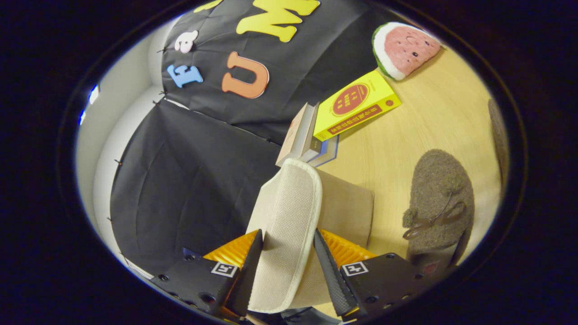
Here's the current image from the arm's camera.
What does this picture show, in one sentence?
A fisheye view shows a two-fingered gripper at a beige fabric item, with assorted objects on a wooden surface beside black fabric decorated with letters.
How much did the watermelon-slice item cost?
I can't tell its price from the photo.
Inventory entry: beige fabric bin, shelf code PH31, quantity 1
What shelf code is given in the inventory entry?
PH31
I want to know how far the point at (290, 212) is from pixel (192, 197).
103.0 centimeters.
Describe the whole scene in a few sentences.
A gripper with two dark and orange fingers is positioned around a beige fabric object on a light wooden surface. Nearby are a yellow box, what look like books, a watermelon-slice cushion and a grey-brown fuzzy shoe or slipper. Black fabric with colorful letters on it hangs or lies along the other side.
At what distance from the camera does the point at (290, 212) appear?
13.0 centimeters.
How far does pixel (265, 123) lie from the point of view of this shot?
96.4 centimeters.
